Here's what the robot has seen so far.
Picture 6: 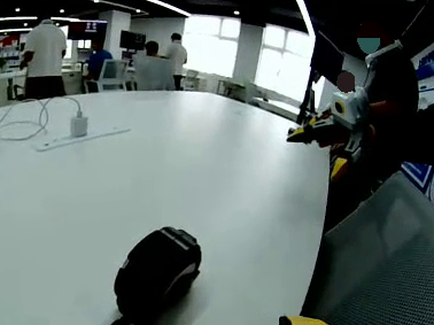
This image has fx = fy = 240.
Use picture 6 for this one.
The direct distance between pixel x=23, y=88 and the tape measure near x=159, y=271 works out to 3.55m.
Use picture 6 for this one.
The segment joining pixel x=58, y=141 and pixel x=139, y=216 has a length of 0.34m.
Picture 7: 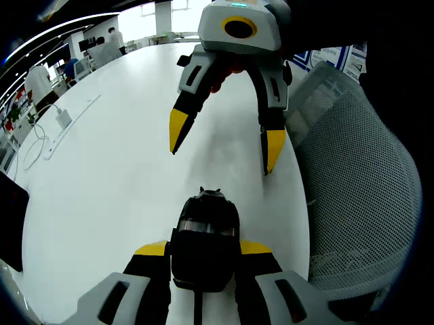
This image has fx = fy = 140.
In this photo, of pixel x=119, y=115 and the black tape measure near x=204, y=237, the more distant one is pixel x=119, y=115.
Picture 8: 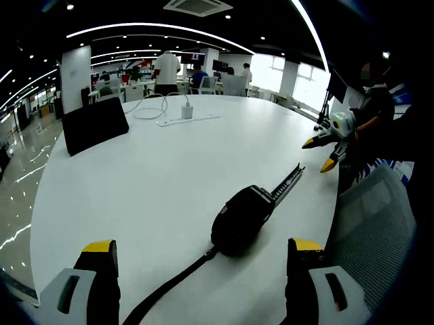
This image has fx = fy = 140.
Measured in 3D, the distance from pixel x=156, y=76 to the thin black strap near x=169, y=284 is 3.46m.
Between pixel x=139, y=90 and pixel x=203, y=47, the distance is 4.44m.
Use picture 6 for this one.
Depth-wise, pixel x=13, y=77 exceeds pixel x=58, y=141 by 1.72m.
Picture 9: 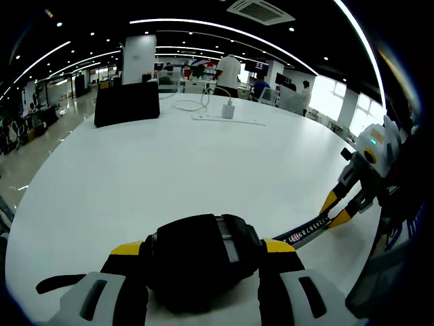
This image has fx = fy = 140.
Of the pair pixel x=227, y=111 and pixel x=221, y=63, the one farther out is pixel x=221, y=63.
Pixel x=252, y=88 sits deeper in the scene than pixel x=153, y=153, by 2.83m.
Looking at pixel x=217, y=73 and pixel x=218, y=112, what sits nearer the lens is pixel x=218, y=112.
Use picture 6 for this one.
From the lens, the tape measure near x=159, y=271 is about 0.17m away.
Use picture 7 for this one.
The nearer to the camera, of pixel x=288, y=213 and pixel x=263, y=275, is pixel x=263, y=275.
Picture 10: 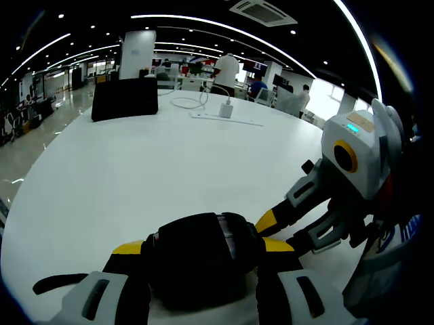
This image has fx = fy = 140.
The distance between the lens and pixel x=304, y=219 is 0.20m.
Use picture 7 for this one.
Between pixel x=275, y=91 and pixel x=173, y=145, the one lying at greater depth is pixel x=173, y=145.
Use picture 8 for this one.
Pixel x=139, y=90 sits 2.60m from the camera.
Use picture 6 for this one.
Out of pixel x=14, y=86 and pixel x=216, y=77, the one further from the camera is pixel x=216, y=77.
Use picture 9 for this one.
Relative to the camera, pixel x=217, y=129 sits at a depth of 0.41m.
